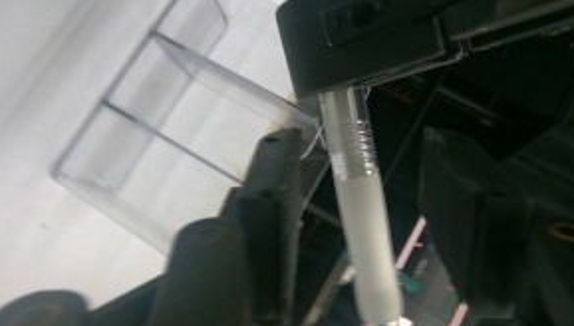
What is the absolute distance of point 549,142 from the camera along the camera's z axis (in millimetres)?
1662

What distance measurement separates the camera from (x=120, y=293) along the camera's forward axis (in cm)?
33.7

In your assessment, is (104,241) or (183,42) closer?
(183,42)

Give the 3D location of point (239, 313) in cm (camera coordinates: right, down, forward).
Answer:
(-0.6, 1.9, 5.8)

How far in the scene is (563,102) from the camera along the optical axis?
125.3 centimetres

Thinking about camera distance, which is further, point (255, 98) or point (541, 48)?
point (541, 48)

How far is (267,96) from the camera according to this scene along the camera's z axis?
0.644ft

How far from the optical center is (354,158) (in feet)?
0.359

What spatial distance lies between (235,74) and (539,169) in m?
1.813

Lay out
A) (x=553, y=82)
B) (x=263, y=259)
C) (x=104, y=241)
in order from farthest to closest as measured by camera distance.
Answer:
(x=553, y=82) > (x=104, y=241) > (x=263, y=259)

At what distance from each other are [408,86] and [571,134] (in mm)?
719

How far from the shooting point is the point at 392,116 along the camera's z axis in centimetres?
158.4

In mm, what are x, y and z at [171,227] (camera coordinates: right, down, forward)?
(-49, 27, 191)

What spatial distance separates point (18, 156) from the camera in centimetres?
18.8

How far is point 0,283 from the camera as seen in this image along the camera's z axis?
8.68 inches

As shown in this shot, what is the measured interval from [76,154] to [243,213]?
0.517ft

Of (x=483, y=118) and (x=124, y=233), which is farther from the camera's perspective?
(x=483, y=118)

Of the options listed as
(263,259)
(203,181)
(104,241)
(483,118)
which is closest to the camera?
(263,259)

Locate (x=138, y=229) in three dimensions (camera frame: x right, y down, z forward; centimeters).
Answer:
(-6.4, 2.8, 19.4)

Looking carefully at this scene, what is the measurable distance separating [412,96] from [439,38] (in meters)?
1.571

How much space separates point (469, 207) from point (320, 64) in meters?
0.047

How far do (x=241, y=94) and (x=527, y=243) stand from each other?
0.497 feet

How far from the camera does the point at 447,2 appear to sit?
0.262 ft
